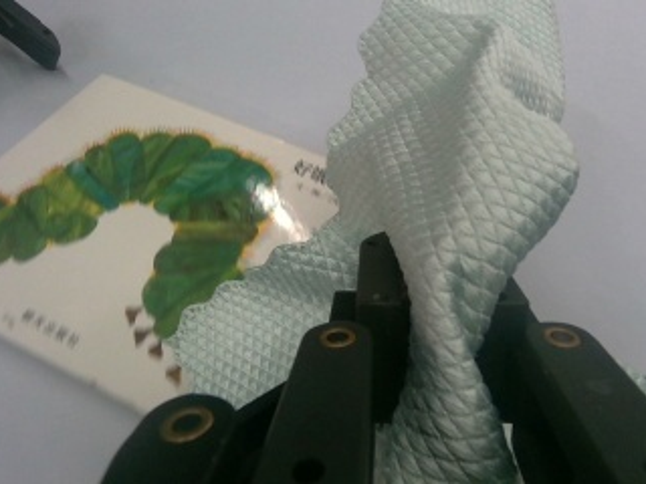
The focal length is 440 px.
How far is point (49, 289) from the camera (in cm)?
16.7
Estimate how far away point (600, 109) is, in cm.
25.3
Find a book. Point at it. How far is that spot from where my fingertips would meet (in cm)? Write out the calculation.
Where the fingertips would meet: at (417, 267), depth ≈ 11.2 cm
Book: at (144, 198), depth ≈ 19.1 cm
Forward = object depth - fingertip depth = 19.1 - 11.2 = 7.9 cm
Right of the fingertips ≈ -11.3 cm
Down from the fingertips ≈ -2.5 cm
Total distance = sqrt(forward^2 + right^2 + down^2) = sqrt(7.9^2 + (-11.3)^2 + (-2.5)^2) = 14.0 cm
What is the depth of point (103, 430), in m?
0.16
